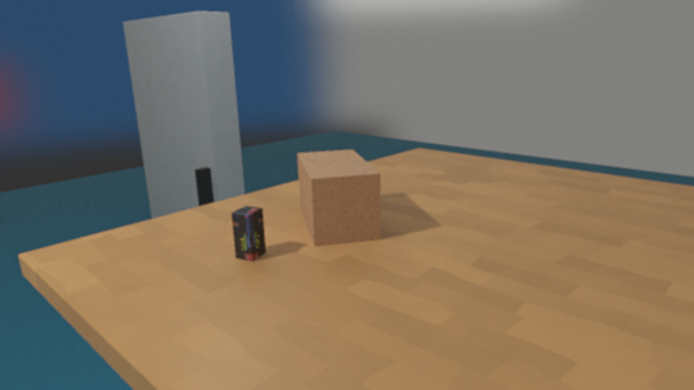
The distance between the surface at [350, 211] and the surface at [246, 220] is 13 cm.
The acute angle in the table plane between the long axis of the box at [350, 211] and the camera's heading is 11 degrees.
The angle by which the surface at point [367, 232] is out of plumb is 0 degrees.
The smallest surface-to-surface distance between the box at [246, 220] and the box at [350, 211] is 6 cm.
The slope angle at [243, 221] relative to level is 90 degrees.
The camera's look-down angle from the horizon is 17 degrees.
